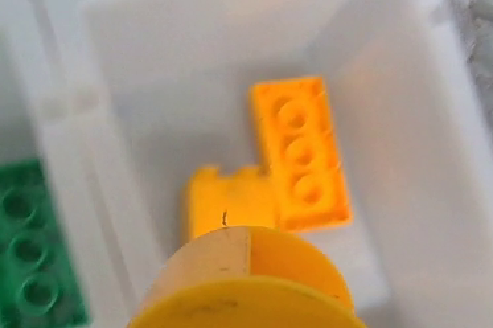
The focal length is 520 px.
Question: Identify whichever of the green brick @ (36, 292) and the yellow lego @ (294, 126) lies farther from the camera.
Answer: Farther: the yellow lego

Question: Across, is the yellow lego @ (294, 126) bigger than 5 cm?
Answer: No.

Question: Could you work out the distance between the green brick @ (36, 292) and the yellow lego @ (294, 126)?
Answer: Close to 12.1 cm.

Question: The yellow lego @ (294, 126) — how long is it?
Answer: I'd guess 6.2 cm.

